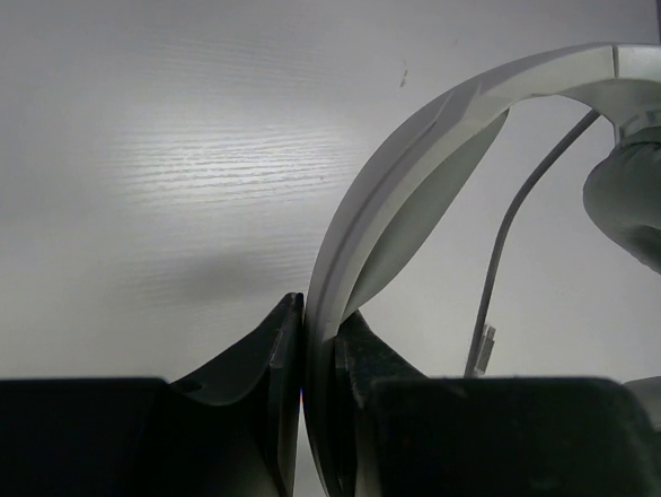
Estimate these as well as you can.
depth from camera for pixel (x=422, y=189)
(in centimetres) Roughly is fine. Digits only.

11

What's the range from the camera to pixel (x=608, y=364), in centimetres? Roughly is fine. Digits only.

53

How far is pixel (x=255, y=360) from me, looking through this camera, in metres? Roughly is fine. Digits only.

0.09

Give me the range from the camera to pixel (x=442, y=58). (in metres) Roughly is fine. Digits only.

0.42

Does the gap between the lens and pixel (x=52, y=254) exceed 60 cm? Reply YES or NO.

NO

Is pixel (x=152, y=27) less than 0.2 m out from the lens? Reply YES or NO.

NO

